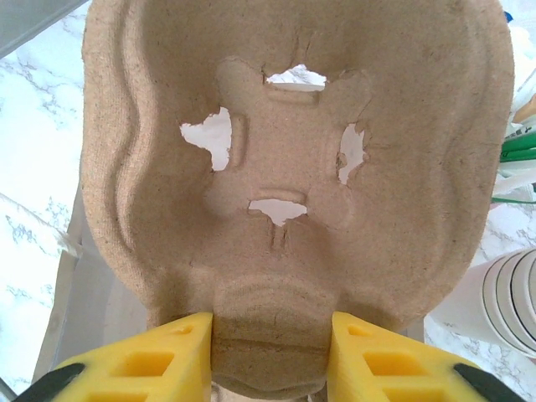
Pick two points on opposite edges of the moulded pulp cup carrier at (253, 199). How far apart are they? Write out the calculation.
Physical size ≈ 10.0 cm
Endpoints: (83, 199), (488, 199)
Apparent size = 488 − 83 = 405 px
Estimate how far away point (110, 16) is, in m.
0.073
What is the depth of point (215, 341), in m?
0.088
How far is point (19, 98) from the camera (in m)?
0.420
